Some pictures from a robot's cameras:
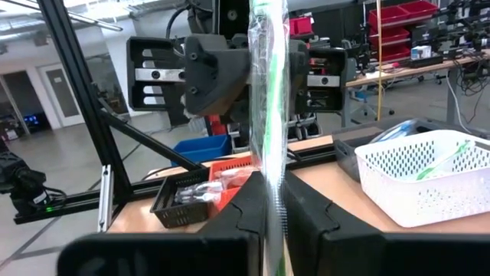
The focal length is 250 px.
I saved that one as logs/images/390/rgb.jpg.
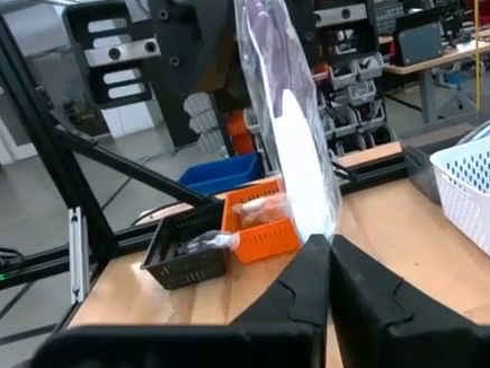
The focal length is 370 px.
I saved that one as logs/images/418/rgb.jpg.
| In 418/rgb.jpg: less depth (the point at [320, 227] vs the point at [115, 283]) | point at [320, 227] |
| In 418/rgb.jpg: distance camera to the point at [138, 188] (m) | 3.79 |
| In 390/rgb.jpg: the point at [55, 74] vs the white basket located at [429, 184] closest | white basket located at [429, 184] |
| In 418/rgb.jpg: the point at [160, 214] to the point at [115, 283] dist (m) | 0.20 |
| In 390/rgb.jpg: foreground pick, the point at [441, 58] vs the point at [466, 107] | point at [441, 58] |
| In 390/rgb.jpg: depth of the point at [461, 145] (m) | 0.44 |
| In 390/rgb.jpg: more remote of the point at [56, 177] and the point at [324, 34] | point at [324, 34] |
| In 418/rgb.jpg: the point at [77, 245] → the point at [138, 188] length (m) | 3.28 |
